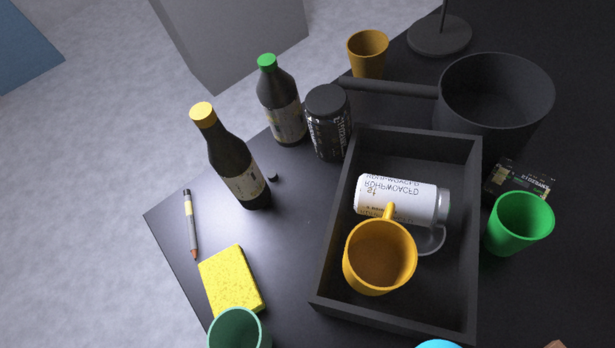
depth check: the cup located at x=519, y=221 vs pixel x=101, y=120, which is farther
pixel x=101, y=120
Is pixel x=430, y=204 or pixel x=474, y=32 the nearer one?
pixel x=430, y=204
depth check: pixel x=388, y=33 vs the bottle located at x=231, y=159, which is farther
pixel x=388, y=33
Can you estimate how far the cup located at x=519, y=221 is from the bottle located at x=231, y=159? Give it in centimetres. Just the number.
41.9
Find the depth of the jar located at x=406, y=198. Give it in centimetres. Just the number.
46.4
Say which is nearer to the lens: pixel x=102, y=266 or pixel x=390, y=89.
pixel x=390, y=89
